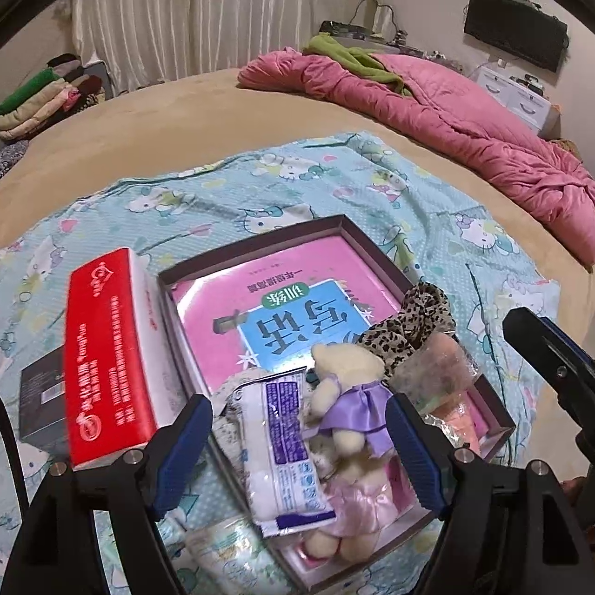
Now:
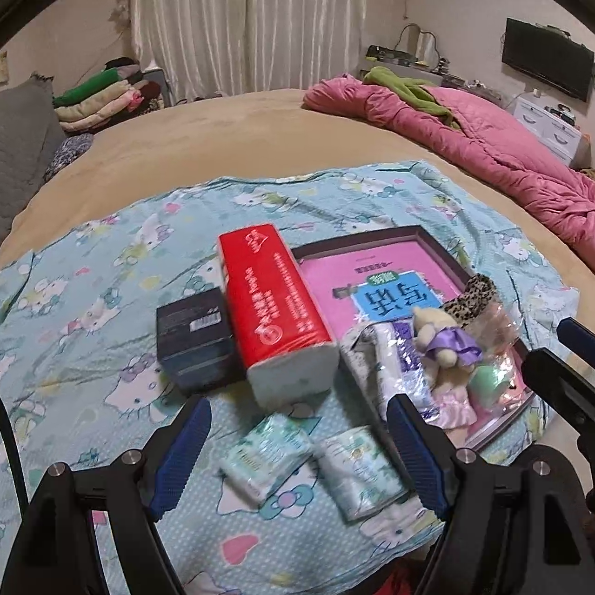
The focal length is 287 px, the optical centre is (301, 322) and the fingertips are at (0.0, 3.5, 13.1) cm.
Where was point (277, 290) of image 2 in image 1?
[106, 357]
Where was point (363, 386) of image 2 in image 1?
[234, 470]
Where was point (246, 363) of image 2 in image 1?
[73, 461]
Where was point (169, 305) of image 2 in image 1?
[33, 365]
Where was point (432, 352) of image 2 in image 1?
[328, 431]
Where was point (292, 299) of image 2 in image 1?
[116, 372]
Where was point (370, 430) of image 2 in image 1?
[249, 521]
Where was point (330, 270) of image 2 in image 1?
[214, 292]
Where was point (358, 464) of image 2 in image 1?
[231, 567]
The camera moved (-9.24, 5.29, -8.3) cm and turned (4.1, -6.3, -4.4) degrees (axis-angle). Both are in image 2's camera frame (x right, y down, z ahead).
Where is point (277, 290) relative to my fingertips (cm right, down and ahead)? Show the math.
Same point in image 1: (106, 357)
Lens distortion: too large to triangulate
Depth: about 24.9 cm
Right of the camera = (x - centre x) * depth / focal length = (277 - 301) * 24.9 / 287 = -2.1 cm
Down from the camera = (y - centre y) * depth / focal length = (290 - 322) * 24.9 / 287 = -2.8 cm
From the fingertips = (right, down, depth) - fingertips = (-2.1, -2.8, 24.9) - (0.0, 3.5, 13.1) = (-2.1, -6.3, 11.8) cm
Between the fingers? no
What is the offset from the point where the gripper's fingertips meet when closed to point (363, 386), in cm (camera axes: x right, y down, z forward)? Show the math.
Same point in image 1: (234, 470)
Lens distortion: too large to triangulate
Depth: about 25.5 cm
Right of the camera: about 5.7 cm
Down from the camera: about 5.9 cm
From the fingertips = (right, down, depth) - fingertips = (5.7, 5.9, 25.5) - (0.0, 3.5, 13.1) = (5.7, 2.4, 12.4) cm
Between the fingers? no
